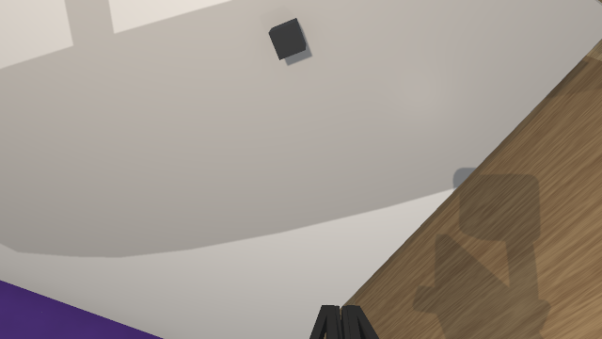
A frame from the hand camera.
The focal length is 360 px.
estimated depth of pixel (370, 184) (cm): 46.2
the block at (287, 39)/pixel (379, 176) closer to camera: block at (287, 39)
pixel (31, 134) distance from the block at (287, 39) (cm): 34.5
front-most of pixel (165, 249), pixel (346, 128): pixel (346, 128)
measured distance pixel (405, 121) to pixel (346, 128) (cm): 6.9
measured depth of pixel (405, 121) (cm): 41.6
